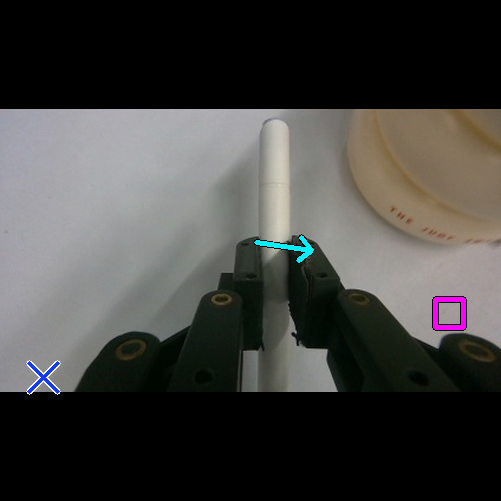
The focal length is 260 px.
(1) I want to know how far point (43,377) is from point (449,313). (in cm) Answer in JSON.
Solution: {"result_cm": 20.7}
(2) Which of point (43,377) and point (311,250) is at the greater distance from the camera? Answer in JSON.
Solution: {"result": "point (43,377)"}
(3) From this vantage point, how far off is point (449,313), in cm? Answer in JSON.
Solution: {"result_cm": 13.0}
